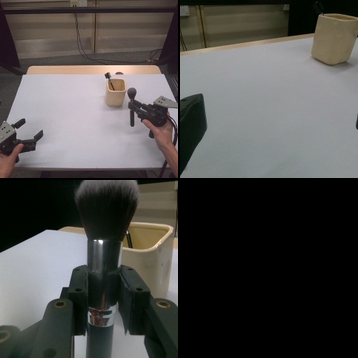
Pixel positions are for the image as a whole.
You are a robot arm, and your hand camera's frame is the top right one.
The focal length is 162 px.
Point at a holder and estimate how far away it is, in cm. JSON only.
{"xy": [335, 38], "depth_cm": 36.1}
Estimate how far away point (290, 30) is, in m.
1.44
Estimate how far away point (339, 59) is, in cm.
39.6
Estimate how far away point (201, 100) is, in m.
0.08
